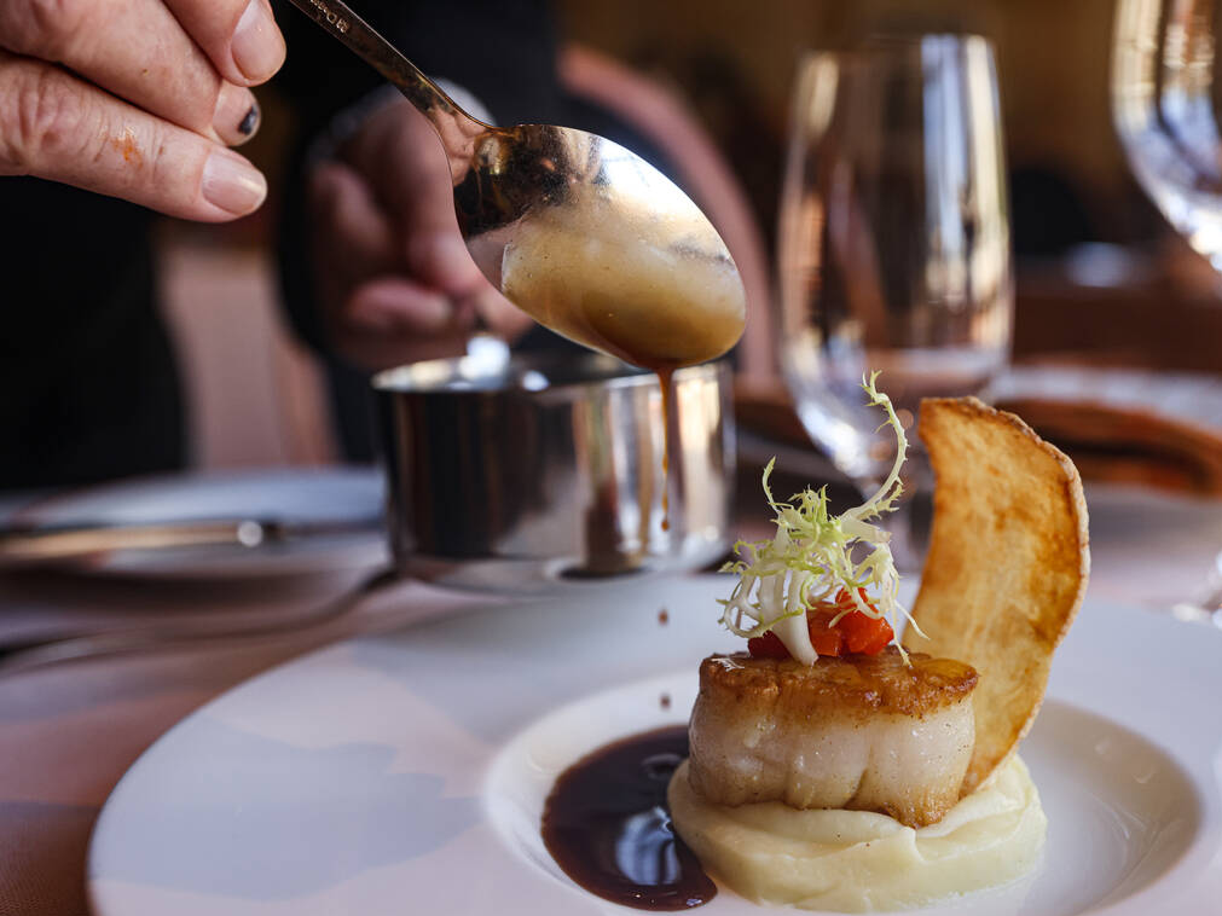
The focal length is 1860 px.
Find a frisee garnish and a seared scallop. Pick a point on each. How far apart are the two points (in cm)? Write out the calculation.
Frisee garnish: pixel (818, 558), depth: about 30.7 cm
Seared scallop: pixel (834, 734), depth: about 29.5 cm
Gap in the image plane: about 2.7 cm
Depth gap = 30.7 - 29.5 = 1.2 cm
Distance = sqrt(gap in the image plane^2 + depth gap^2) = sqrt(2.7^2 + 1.2^2) = 3.0 cm
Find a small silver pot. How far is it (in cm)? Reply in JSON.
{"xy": [552, 470], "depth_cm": 34.5}
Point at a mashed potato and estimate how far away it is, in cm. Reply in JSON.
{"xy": [866, 848], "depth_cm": 27.8}
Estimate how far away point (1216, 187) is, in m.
0.360
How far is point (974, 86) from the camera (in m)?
0.386
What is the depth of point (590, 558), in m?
0.348
